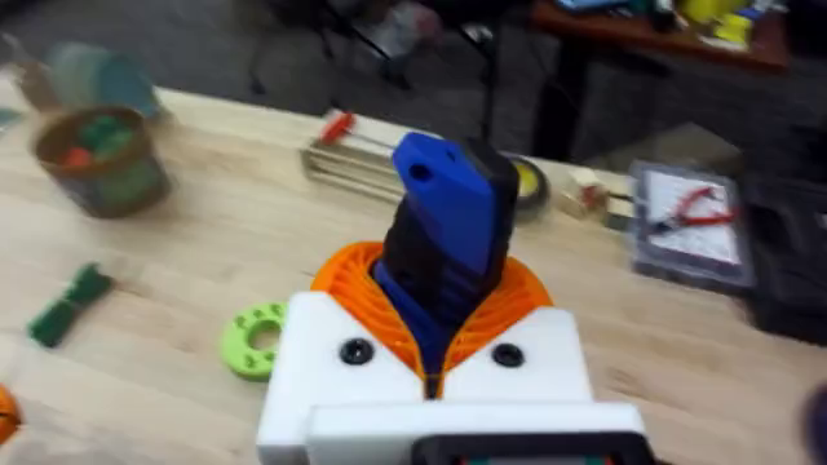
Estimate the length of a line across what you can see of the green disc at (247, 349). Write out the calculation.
Actual size ≈ 8.0 cm
Edge pixels: (242, 375), (258, 305)
Size in pixels = √((258 − 242)² + (375 − 305)²) = 72 px
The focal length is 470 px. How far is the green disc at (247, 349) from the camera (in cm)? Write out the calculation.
Depth = focal length × actual size ÷ size in pixels = 470 × 8.0 ÷ 72 = 52.2 cm
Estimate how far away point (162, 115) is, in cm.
82.4
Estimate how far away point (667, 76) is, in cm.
259.1
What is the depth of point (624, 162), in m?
2.03
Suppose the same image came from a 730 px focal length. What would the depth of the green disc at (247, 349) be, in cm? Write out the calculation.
Depth = focal length × actual size ÷ size in pixels = 730 × 8.0 ÷ 72 = 81.1 cm
